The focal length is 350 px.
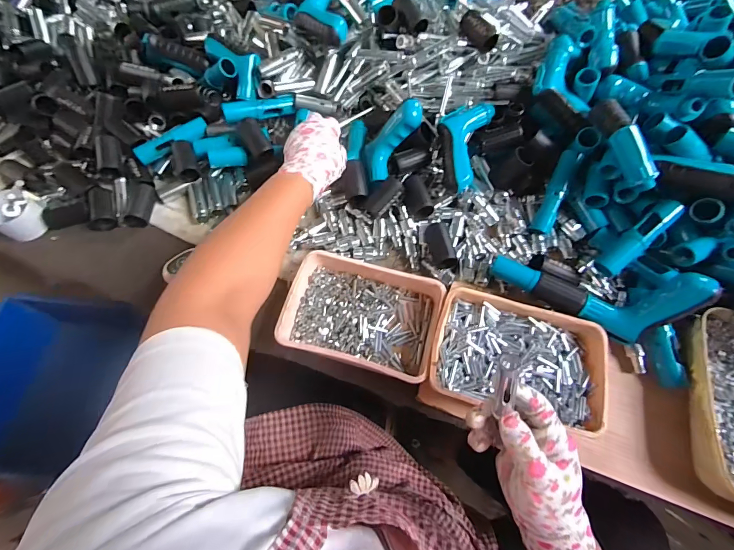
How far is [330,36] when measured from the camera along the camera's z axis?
0.560m

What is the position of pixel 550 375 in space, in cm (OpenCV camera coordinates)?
(22.9, 12.5, 44.2)

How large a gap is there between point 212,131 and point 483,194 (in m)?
0.469

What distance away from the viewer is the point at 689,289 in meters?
0.414

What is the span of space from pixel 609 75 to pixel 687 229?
0.822 ft

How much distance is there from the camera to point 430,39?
56.8 centimetres

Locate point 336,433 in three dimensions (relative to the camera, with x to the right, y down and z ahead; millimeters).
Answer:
(-52, 269, 602)

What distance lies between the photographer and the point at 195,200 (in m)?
0.579

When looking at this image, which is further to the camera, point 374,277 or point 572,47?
point 572,47

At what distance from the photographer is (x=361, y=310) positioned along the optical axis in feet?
1.651

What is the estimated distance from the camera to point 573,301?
46.0 centimetres

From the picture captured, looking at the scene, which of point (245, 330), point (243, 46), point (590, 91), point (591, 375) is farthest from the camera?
point (243, 46)

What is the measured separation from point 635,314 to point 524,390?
0.219 meters

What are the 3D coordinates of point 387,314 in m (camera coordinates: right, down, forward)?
(0.029, 0.056, 0.504)

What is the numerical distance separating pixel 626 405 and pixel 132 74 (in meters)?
0.927

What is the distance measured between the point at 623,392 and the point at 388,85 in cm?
57.9

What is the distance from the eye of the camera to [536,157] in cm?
54.1

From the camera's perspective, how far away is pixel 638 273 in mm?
504

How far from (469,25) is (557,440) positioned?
1.965 ft

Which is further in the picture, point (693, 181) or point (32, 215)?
point (32, 215)

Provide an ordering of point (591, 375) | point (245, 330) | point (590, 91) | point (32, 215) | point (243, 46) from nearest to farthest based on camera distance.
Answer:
1. point (245, 330)
2. point (591, 375)
3. point (590, 91)
4. point (32, 215)
5. point (243, 46)

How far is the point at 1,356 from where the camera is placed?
67.5cm

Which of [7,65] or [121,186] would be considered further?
[7,65]
